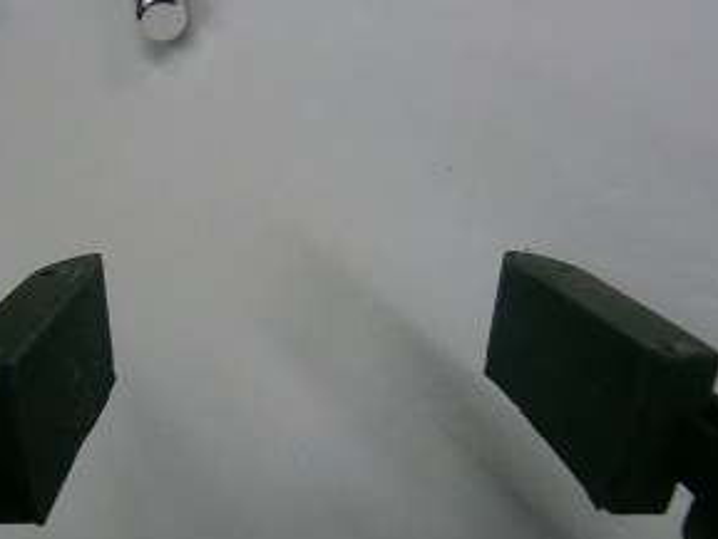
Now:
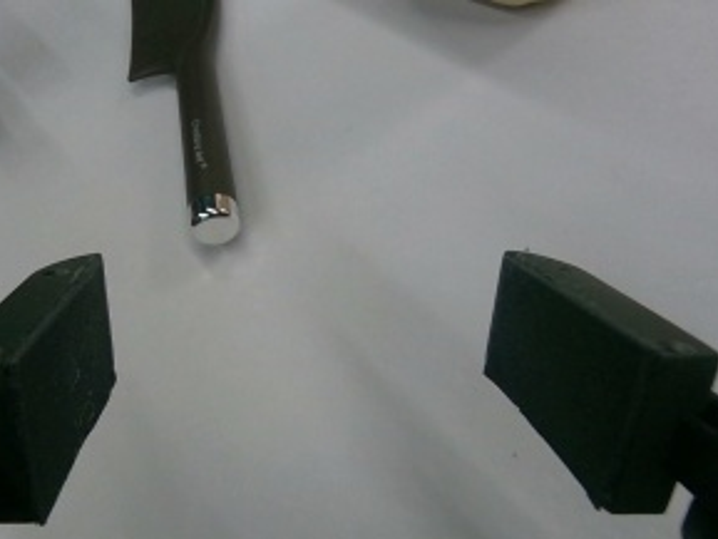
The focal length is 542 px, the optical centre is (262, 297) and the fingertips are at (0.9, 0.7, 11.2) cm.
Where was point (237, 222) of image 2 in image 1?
[183, 12]
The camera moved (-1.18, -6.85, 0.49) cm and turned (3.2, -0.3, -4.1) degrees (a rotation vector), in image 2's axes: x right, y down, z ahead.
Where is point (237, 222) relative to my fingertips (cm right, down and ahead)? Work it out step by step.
In image 1: (183, 12)
Lens distortion: small
Without the rotation = (183, 12) rotated by (-3.2, 0.3, 4.1) degrees = (207, 45)
Parallax in y = 45 − 222 = -177 px
Pixels from centre = 45 − 297 = -252 px
Depth = (focal length × move down − pixels from centre × move ahead) / parallax = (542 × (-6.85) − (-252) × 0.49) / (-177) = (-3712.7 − (-123.48)) / (-177) = -3589.22 / (-177) = 20.3 cm
Right of the camera = (x − centre x) × depth / focal length = (237 − 262) × 20.3 / 542 = -0.9 cm
Down from the camera = (y − centre y) × depth / focal length = (222 − 297) × 20.3 / 542 = -2.8 cm
Offset = (right, down, depth) − fingertips = (-0.9, -2.8, 20.3) − (0.9, 0.7, 11.2) = (-1.8, -3.5, 9.1) cm
Between the fingers? no
